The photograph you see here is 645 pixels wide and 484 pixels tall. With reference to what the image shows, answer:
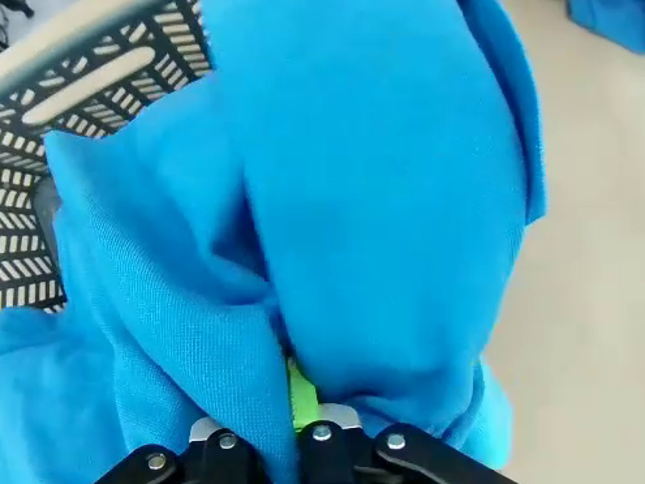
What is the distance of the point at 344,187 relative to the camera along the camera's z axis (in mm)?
115

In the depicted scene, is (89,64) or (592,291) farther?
(592,291)

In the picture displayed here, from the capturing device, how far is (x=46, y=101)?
21.4 cm

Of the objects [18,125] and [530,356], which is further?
[530,356]

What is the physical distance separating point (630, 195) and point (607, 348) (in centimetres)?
12.0

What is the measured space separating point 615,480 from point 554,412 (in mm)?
112

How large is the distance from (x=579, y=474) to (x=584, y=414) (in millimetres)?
56

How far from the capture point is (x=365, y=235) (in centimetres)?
11.9

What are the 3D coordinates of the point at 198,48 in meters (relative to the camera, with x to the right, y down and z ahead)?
(-0.068, -0.109, 0.244)

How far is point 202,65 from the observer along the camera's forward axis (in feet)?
0.88

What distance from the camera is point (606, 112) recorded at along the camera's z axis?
313mm

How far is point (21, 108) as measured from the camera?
0.21 m

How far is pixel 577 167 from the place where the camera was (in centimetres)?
31.3

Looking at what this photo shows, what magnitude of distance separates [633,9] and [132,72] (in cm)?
38.6

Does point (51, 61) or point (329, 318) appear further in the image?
point (51, 61)

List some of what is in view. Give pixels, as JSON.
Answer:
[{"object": "bright blue fabric garment", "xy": [391, 188]}]

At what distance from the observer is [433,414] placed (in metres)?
0.13

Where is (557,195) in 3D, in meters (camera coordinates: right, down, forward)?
(0.171, -0.034, 0.313)
